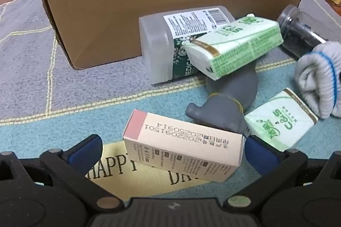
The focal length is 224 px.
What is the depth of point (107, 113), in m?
0.197
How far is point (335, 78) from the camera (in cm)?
16.5
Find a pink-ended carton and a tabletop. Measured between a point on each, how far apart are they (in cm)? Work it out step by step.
Pink-ended carton: at (183, 148), depth ≈ 13.5 cm
Tabletop: at (11, 62), depth ≈ 23.4 cm
Difference in the image plane ≈ 22.7 cm
Depth difference = 23.4 - 13.5 = 9.9 cm
Total distance = √(difference in the image plane² + depth difference²) = √(22.7² + 9.9²) = 24.8 cm
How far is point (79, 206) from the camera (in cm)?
5.5
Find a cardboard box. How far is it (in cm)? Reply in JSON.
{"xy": [174, 6], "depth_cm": 19.4}
